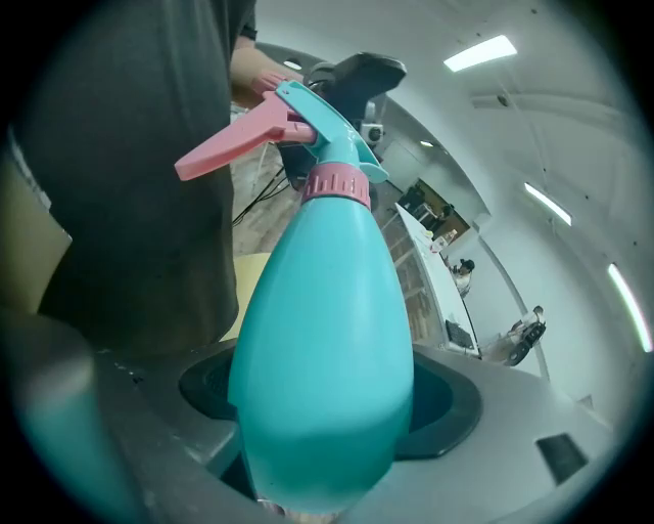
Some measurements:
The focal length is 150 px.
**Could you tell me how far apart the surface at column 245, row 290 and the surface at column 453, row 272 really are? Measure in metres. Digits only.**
3.460

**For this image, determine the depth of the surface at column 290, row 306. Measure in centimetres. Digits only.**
6.5

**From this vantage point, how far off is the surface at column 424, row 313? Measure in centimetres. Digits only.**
230.3

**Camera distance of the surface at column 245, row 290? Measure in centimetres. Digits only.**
41.9

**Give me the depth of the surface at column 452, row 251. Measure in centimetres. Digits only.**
467.5

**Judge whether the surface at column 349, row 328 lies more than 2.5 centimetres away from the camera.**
yep

